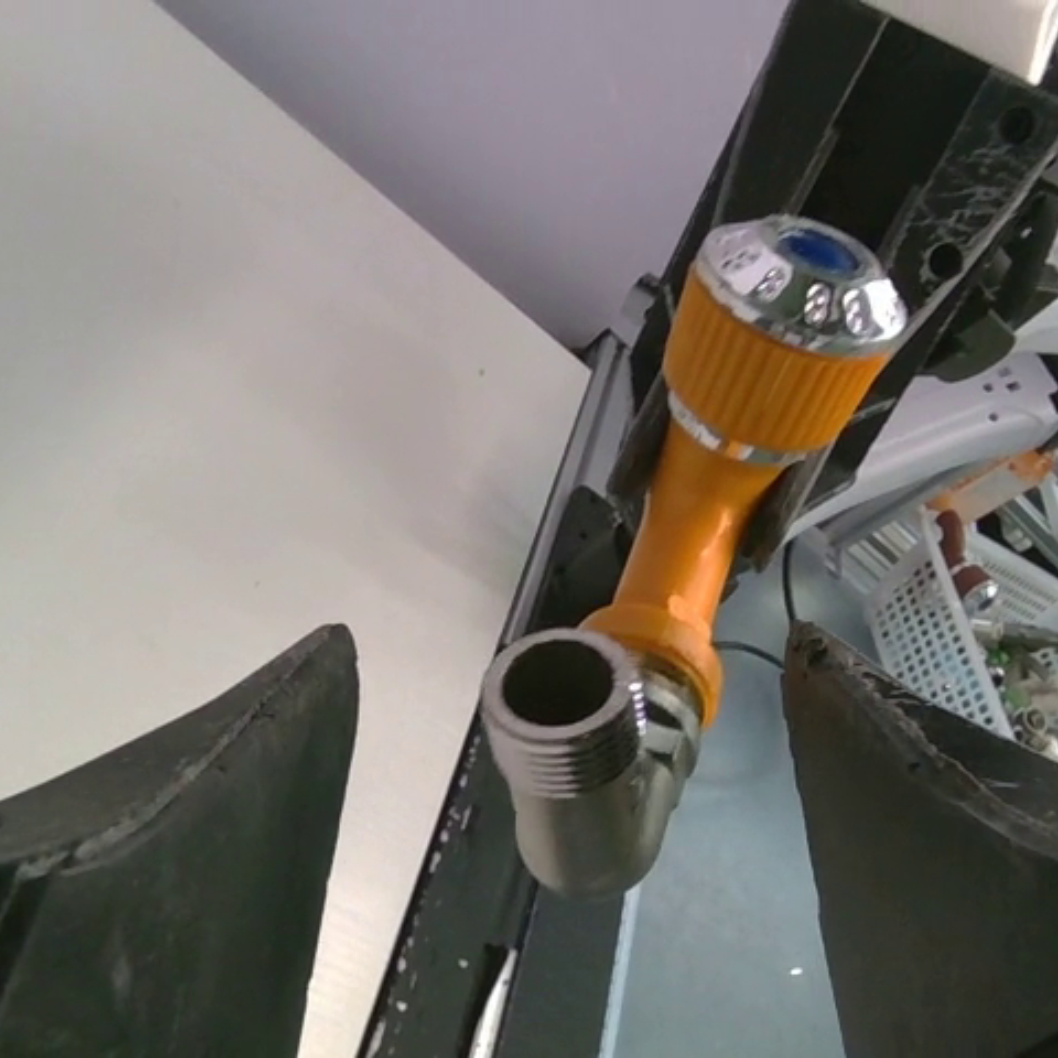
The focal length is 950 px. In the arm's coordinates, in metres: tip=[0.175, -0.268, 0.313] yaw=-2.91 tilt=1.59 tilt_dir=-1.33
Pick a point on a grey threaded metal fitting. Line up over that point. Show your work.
Grey threaded metal fitting: pixel (587, 752)
Going straight down, the gripper lands at: (32, 1031)
Error right in the image: about -0.006 m (measured in the arm's xy plane; from this camera angle, the point appears right of the landing spot)
Error up in the image: about -0.026 m (measured in the arm's xy plane; from this camera angle, the point appears above the landing spot)
Image right, in the arm's axes = (cos(yaw), sin(yaw)) = (cos(-2.91), sin(-2.91)) = (-0.973, -0.230)
Image up, in the arm's axes = (-sin(yaw), cos(yaw)) = (0.230, -0.973)
Move = error right * image right + error up * image up = -0.006 * (-0.973, -0.230) + (-0.026) * (0.230, -0.973) = (0.000, 0.027) m
Target = tip + move = (0.175, -0.268) + (0.000, 0.027) = (0.175, -0.241) m
Distance to move = sqrt(0.000^2 + 0.027^2) = 0.027 m
Lined up before the move (within 0.02 m)? 0.027 >= 0.02, so no
